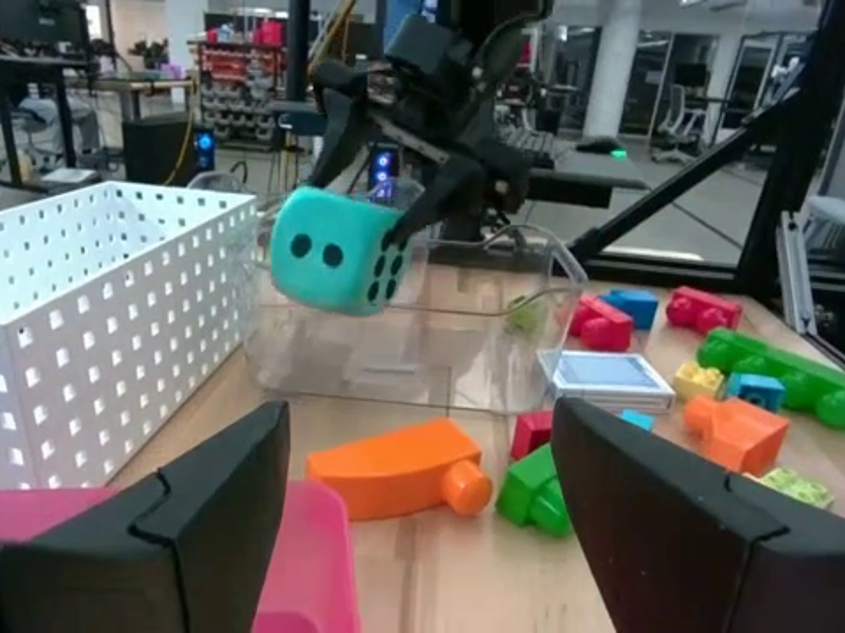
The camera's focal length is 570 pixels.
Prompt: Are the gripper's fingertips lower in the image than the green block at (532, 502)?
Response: No.

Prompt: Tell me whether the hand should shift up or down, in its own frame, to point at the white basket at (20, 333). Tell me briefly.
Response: It's down.

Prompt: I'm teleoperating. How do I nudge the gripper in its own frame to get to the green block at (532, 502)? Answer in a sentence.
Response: My fingers reach the green block at (532, 502) once I move 0.075 m to the right, 0.142 m down and 0.162 m forward.

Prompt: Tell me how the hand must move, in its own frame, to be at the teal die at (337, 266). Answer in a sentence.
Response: It's 0.037 m to the left, 0.041 m down and 0.280 m forward.

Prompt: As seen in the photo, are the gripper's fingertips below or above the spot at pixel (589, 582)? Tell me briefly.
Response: In the photo, the gripper's fingertips are above the spot at pixel (589, 582).

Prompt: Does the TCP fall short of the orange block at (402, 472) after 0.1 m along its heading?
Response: yes

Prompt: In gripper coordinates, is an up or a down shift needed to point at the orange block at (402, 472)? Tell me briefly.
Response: It's down.

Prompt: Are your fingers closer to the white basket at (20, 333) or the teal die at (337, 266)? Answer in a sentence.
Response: Weighing the white basket at (20, 333) against the teal die at (337, 266), the one closer to the hand is the white basket.

